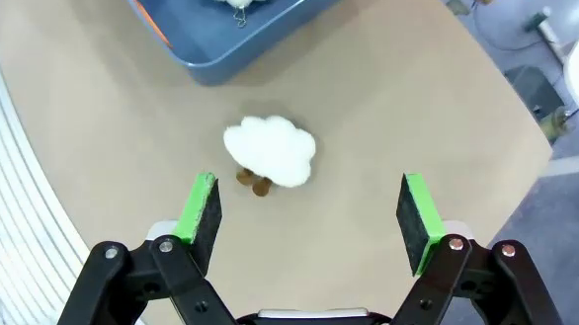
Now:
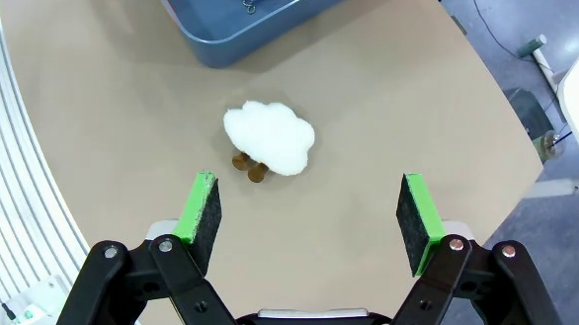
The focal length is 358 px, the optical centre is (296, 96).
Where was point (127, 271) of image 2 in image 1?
on the gripper
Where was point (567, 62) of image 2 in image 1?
[574, 33]
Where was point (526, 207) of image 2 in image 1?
[543, 185]
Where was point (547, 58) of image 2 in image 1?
[553, 30]
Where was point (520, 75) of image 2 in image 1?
[526, 51]
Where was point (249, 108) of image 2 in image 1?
[247, 124]
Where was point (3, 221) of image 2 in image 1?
[23, 251]
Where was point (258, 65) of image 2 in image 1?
[253, 78]
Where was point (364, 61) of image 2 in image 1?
[360, 63]
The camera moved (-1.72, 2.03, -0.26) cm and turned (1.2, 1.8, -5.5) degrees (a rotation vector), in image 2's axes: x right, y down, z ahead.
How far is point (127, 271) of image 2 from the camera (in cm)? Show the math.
Match in image 1: it moves with the camera, so can't triangulate
Depth ≈ 8.6 cm
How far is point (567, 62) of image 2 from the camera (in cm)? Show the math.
Match in image 1: (574, 33)
Lens distortion: too large to triangulate
Depth ≈ 169.6 cm
